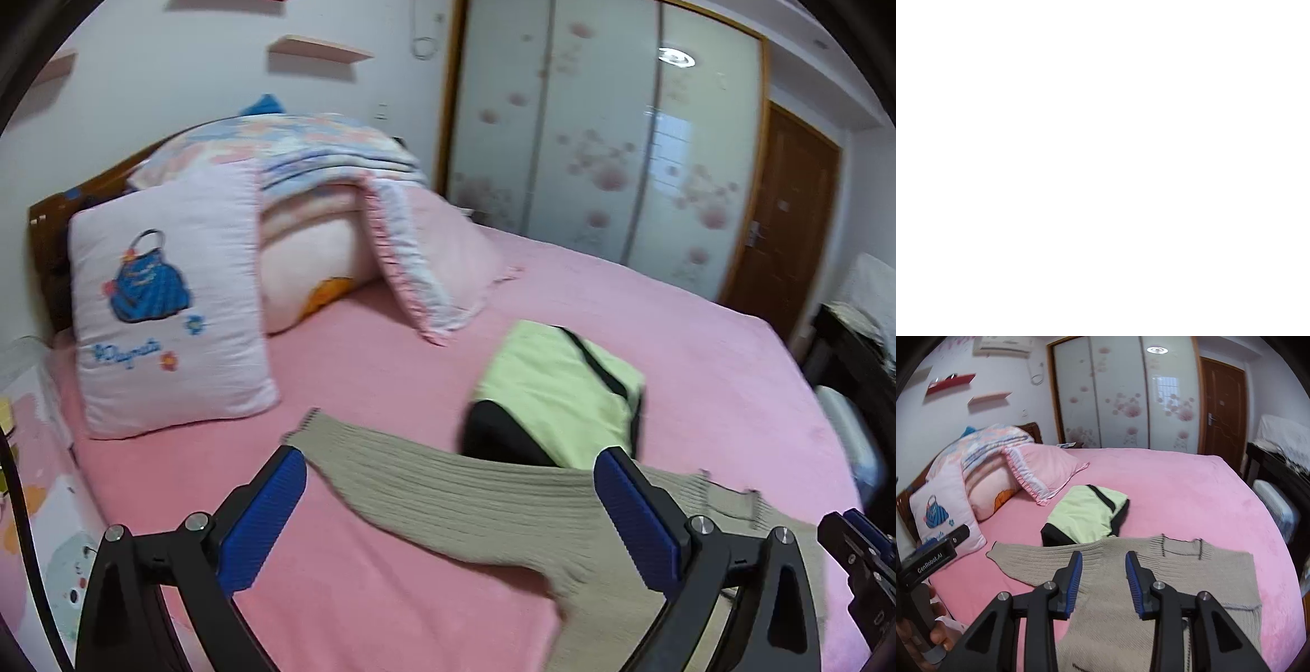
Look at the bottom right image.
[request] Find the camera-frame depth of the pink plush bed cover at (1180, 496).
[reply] 67.9 centimeters
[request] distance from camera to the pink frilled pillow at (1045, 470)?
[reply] 83.2 centimeters
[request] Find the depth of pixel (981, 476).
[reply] 59.6 centimeters
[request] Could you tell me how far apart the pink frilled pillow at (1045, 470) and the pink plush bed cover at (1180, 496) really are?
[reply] 72.2 centimeters
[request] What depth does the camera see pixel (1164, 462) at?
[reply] 108.0 centimeters
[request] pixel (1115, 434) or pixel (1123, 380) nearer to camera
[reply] Pixel (1123, 380)
